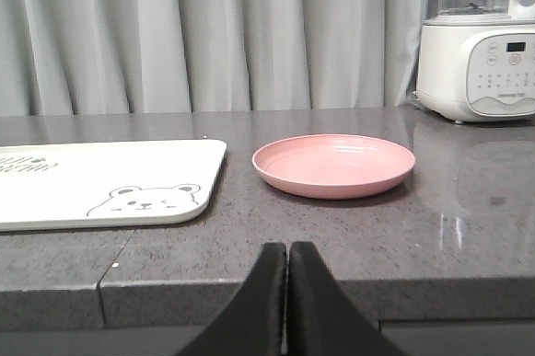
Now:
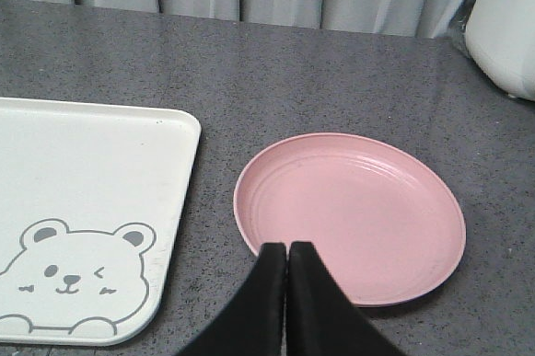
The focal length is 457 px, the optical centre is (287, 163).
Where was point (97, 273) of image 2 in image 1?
[162, 201]
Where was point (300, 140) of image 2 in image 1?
[297, 139]
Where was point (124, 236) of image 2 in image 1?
[179, 188]
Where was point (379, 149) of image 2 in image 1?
[355, 139]
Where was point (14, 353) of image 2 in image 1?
[112, 232]
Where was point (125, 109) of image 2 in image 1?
[173, 143]
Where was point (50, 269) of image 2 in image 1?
[130, 202]
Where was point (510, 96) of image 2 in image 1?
[457, 122]
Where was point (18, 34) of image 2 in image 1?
[91, 128]
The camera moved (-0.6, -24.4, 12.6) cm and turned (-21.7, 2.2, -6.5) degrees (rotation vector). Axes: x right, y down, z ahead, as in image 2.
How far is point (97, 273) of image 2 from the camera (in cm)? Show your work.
In image 1: (162, 201)
Lens distortion: small
Corrected for the turn = (162, 201) rotated by (21.7, -2.2, 6.5) degrees = (143, 7)
Shift in y = 7 - 273 = -266 px
Pixels from centre = 7 - 163 = -156 px
Depth = (focal length × move down - pixels from centre × move ahead) / shift = (457 × (-24.4) - (-156) × 12.6) / (-266) = (-11150.8 - (-1965.6)) / (-266) = -9185.2 / (-266) = 34.5 cm
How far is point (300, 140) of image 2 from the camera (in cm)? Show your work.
In image 1: (297, 139)
Lens distortion: small
Corrected for the turn = (297, 139) rotated by (21.7, -2.2, 6.5) degrees = (293, -46)
Shift in y = -46 - 140 = -186 px
Pixels from centre = -46 - 163 = -209 px
Depth = (focal length × move down - pixels from centre × move ahead) / shift = (457 × (-24.4) - (-209) × 12.6) / (-186) = (-11150.8 - (-2633.4)) / (-186) = -8517.4 / (-186) = 45.8 cm
